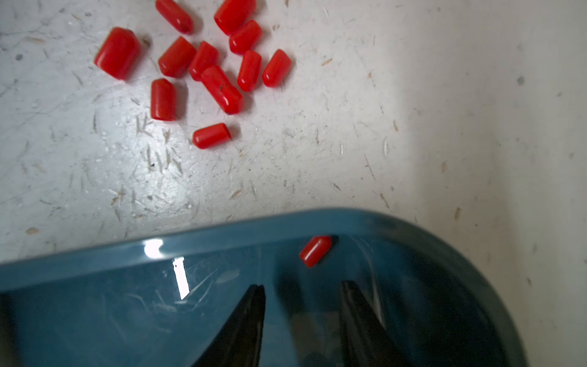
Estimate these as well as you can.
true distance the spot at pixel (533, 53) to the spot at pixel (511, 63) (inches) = 0.6
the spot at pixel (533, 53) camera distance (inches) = 4.7
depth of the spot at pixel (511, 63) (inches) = 4.7
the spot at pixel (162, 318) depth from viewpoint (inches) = 4.4
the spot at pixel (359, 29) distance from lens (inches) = 4.4
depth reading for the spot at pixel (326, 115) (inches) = 4.4
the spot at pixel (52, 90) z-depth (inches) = 4.1
